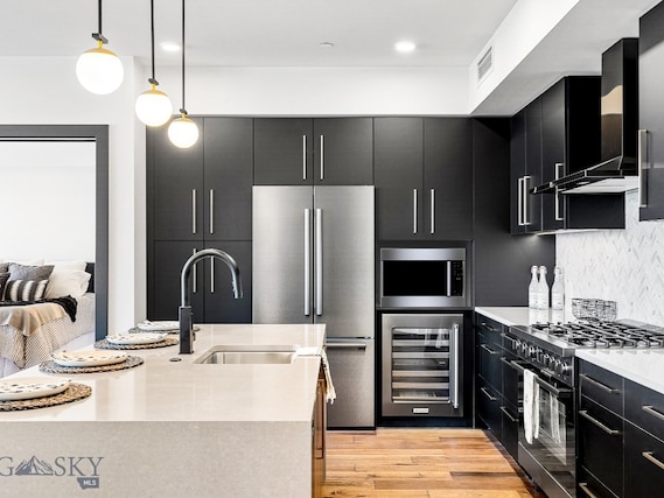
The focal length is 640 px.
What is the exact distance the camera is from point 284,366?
7.53ft

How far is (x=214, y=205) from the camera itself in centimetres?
474

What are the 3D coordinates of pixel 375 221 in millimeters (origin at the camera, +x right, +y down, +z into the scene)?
(318, -206, 4725)

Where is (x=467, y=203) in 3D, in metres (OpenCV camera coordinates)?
(1.00, -0.34, 4.74)

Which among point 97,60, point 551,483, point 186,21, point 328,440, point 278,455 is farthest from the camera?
point 328,440

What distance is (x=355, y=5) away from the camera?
347cm

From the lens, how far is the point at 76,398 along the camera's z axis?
1.77 metres

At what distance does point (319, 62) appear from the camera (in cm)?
458

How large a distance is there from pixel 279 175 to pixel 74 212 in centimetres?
451

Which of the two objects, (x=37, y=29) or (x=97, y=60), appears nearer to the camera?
(x=97, y=60)

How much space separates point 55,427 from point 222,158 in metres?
3.36

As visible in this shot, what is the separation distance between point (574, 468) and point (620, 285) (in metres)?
1.36

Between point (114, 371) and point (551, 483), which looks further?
point (551, 483)

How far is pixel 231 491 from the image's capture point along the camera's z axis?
1585mm

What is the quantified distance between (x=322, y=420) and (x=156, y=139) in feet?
9.23

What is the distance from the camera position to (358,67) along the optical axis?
4687mm

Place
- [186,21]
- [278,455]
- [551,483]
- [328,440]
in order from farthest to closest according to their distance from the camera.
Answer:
1. [328,440]
2. [186,21]
3. [551,483]
4. [278,455]

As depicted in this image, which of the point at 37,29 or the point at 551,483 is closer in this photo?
the point at 551,483

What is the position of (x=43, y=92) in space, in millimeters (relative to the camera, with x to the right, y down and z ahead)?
(-1999, -1085, 4466)

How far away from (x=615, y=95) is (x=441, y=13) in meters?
1.11

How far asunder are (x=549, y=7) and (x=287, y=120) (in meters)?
2.29

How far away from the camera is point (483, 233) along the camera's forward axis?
472 cm

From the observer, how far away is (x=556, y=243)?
472 centimetres
